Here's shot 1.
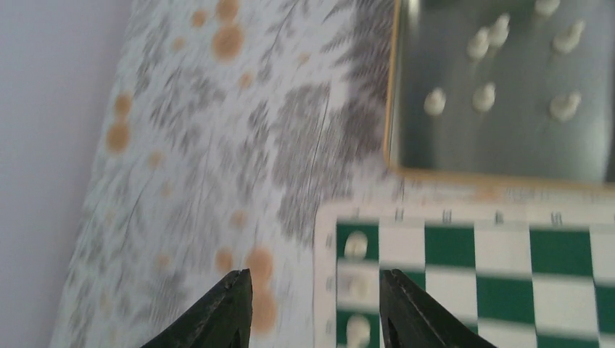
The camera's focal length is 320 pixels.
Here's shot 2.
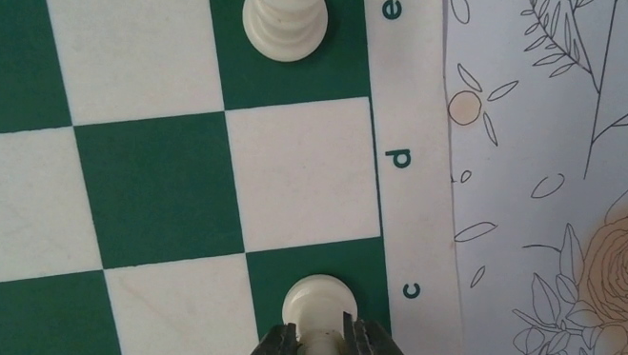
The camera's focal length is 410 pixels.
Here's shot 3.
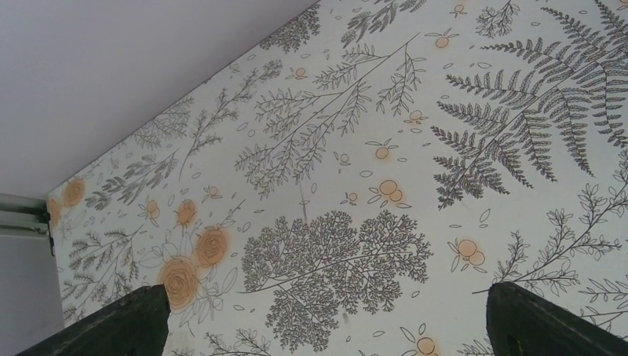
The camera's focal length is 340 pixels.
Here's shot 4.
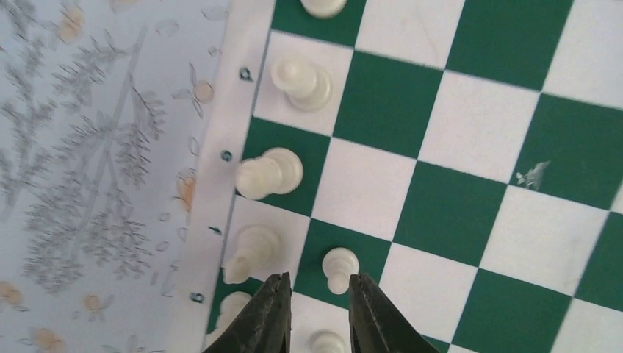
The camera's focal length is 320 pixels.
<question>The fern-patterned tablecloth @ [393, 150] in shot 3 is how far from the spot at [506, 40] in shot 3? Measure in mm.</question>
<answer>101</answer>
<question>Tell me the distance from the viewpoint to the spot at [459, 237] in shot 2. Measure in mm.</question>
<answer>114</answer>
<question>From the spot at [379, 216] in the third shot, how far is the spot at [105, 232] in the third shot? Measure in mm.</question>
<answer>246</answer>
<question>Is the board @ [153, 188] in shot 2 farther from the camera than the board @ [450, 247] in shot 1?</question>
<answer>nope</answer>
